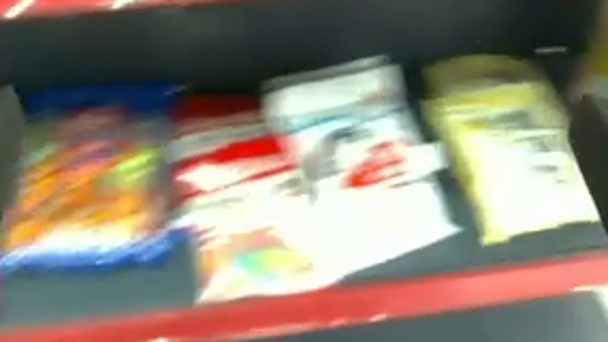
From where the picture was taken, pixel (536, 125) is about 826 mm away.
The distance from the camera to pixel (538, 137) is 814 mm.
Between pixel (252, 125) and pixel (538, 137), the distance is 323 mm.
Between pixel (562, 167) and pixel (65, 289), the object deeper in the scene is pixel (562, 167).
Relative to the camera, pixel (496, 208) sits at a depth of 755 mm.
